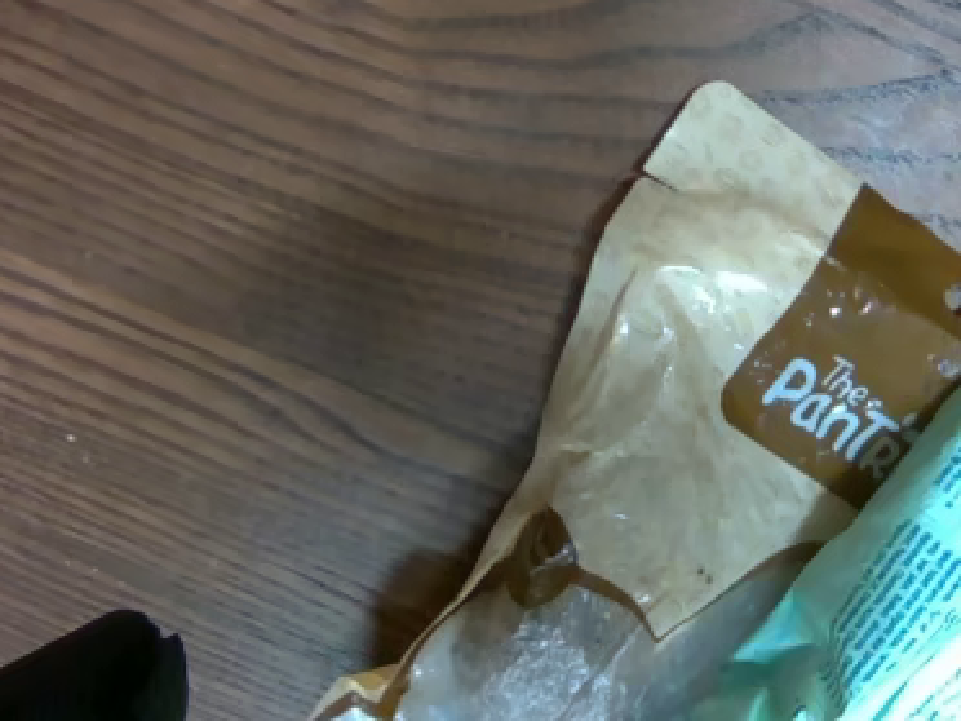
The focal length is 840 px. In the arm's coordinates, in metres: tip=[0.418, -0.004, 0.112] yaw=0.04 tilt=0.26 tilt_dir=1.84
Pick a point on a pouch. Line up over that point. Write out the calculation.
Pouch: pixel (698, 445)
Spot straight below the gripper: (591, 437)
Error right in the image ~ 0.024 m
Error up in the image ~ -0.003 m
Image right, in the arm's axes = (cos(yaw), sin(yaw)) = (cos(0.04), sin(0.04)) = (0.999, 0.040)
Image up, in the arm's axes = (-sin(yaw), cos(yaw)) = (-0.040, 0.999)
Move = error right * image right + error up * image up = 0.024 * (0.999, 0.040) + (-0.003) * (-0.040, 0.999) = (0.024, -0.002) m
Target = tip + move = (0.418, -0.004) + (0.024, -0.002) = (0.442, -0.006) m
Distance to move = sqrt(0.024**2 + (-0.002)**2) = 0.024 m
Lined up already (within 0.02 m)? 0.024 >= 0.02, so no
